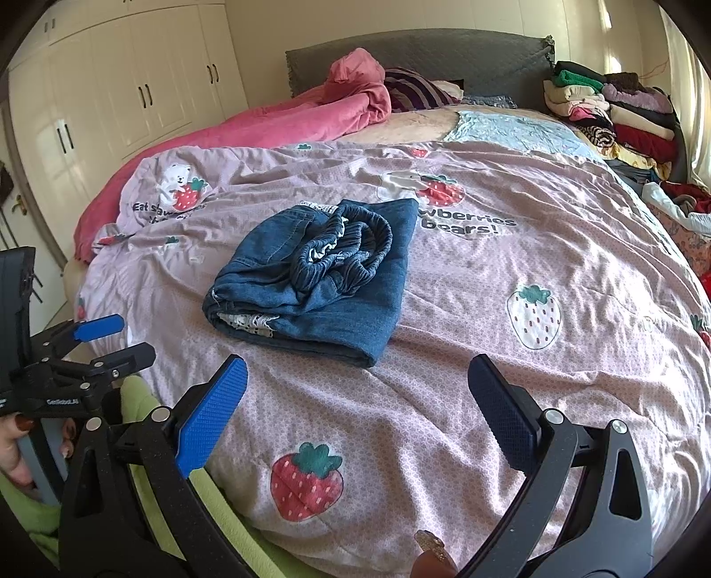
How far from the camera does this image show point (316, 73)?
1743 mm

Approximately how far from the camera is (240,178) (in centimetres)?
57.9

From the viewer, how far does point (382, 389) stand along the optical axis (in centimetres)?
19.1

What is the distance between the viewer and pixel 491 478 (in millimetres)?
125

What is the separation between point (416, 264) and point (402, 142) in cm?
56.9

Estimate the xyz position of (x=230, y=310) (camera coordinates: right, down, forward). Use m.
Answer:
(-0.113, 0.023, 0.230)

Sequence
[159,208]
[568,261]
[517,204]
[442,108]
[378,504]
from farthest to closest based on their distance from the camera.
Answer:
[442,108] > [159,208] > [517,204] > [568,261] > [378,504]

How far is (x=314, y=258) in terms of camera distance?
0.230 m

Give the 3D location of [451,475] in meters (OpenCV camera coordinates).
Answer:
(0.061, 0.121, 0.135)

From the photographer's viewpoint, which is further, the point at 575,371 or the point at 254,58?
the point at 254,58

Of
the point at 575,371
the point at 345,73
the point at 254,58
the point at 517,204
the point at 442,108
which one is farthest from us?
the point at 254,58

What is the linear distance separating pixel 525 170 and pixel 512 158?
0.053 m

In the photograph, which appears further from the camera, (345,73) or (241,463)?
(345,73)

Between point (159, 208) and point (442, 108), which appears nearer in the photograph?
point (159, 208)

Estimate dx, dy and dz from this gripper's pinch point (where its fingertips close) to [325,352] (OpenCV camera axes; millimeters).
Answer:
(-24, 16, 77)

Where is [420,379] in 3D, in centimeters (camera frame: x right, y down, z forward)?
(4.8, 7.0, 18.9)

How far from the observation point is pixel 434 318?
221 mm

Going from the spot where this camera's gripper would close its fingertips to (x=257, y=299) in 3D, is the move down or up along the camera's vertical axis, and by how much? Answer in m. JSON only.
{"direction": "up", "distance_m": 0.024}

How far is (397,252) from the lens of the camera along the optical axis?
10.34 inches

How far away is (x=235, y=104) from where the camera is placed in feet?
7.232

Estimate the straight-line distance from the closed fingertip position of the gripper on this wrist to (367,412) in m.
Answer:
0.073

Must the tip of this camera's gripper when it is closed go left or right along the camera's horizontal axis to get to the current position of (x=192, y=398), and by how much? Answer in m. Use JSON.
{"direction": "left", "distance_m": 0.056}

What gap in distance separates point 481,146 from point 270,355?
0.631 meters

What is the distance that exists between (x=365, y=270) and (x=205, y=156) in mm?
599

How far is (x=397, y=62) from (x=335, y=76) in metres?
0.945

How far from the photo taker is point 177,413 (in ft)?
0.218

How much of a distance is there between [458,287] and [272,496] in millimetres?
245
